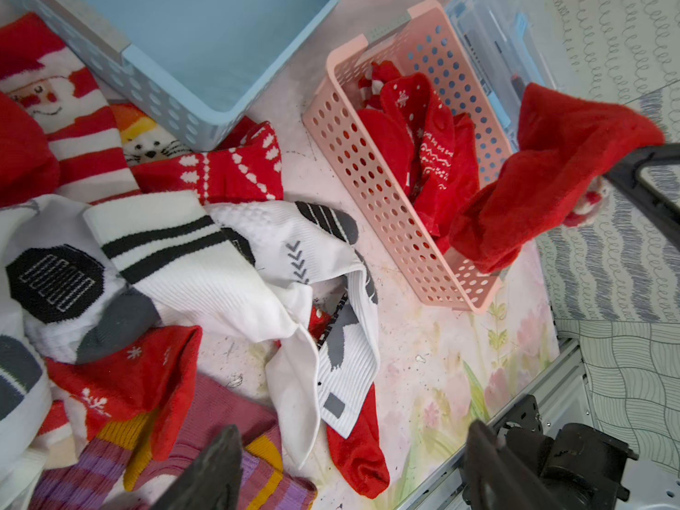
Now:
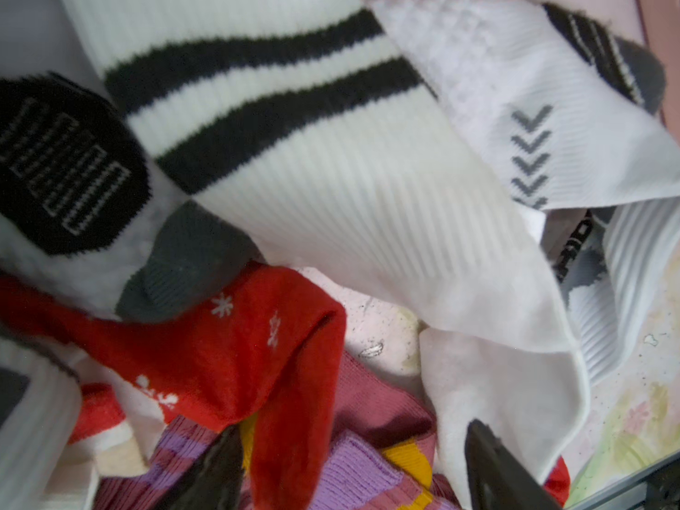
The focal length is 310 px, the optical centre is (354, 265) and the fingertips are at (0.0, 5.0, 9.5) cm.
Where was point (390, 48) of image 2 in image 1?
[216, 228]
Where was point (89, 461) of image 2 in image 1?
[44, 448]
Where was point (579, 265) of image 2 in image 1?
[346, 312]
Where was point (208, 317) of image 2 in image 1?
[125, 361]
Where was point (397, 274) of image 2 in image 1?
[225, 310]
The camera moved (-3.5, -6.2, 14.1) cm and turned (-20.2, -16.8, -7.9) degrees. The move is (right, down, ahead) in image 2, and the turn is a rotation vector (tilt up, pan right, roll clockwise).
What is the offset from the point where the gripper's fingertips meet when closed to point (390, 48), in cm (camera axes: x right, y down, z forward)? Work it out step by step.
In image 1: (216, 228)
Lens distortion: small
Corrected for the turn = (216, 228) rotated by (20.2, 16.8, 7.9) degrees = (320, 101)
Parallax in x = 320 - 390 = -70 px
Pixels from centre = 320 - 354 = -34 px
Depth = (focal length * move right - pixels from centre * move ahead) / parallax = (310 * (-3.5) - (-34) * 14.1) / (-70) = (-1085 - (-479.4)) / (-70) = -605.6 / (-70) = 8.7 cm
Right of the camera ≈ 1.0 cm
Down from the camera ≈ -5.7 cm
Offset = (right, down, depth) - fingertips = (1.0, -5.7, 8.7) - (0.0, 5.0, 9.5) = (1.0, -10.7, -0.8) cm
If I closed now, would that point be between the fingertips? no
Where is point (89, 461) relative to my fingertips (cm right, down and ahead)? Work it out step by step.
In image 1: (44, 448)
Lens distortion: small
Corrected for the turn = (44, 448) rotated by (20.2, 16.8, 7.9) degrees = (197, 275)
Parallax in y = 275 - 461 = -186 px
Pixels from centre = 275 - 265 = 10 px
Depth = (focal length * move down - pixels from centre * move ahead) / parallax = (310 * (-6.2) - 10 * 14.1) / (-186) = (-1922 - 141) / (-186) = -2063 / (-186) = 11.1 cm
Right of the camera ≈ -9.5 cm
Down from the camera ≈ 6.6 cm
Offset = (right, down, depth) - fingertips = (-9.5, 6.6, 11.1) - (0.0, 5.0, 9.5) = (-9.5, 1.6, 1.6) cm
If I closed now, would that point be between the fingertips? no
